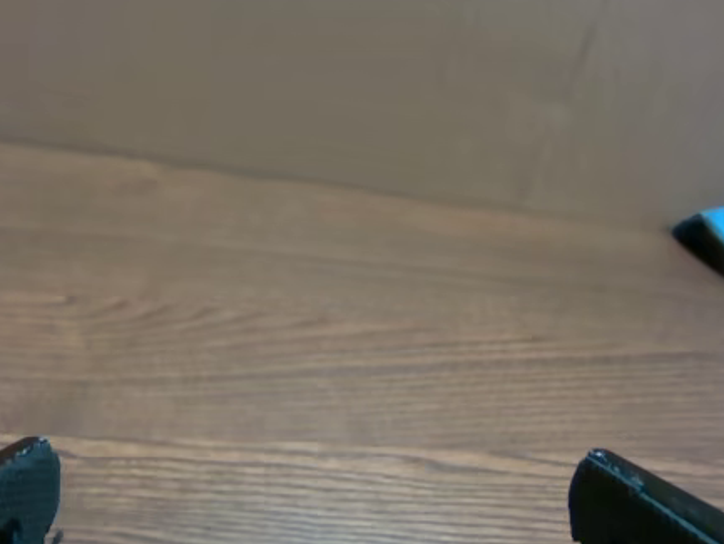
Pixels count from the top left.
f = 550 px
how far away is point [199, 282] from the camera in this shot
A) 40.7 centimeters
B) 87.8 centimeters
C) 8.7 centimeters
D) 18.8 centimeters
A) 40.7 centimeters
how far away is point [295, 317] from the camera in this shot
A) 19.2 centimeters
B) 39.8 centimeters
B) 39.8 centimeters
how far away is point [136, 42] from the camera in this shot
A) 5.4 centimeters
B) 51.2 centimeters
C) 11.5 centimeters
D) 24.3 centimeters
B) 51.2 centimeters
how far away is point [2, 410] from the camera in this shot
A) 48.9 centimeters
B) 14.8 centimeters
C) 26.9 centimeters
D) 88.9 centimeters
C) 26.9 centimeters
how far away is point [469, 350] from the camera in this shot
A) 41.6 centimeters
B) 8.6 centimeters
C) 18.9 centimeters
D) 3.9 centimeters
A) 41.6 centimeters
